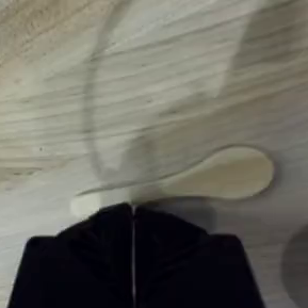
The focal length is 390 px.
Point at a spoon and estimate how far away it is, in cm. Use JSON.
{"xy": [226, 176], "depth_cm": 19.0}
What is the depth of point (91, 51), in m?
0.198
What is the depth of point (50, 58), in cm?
20.7
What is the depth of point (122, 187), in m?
0.213
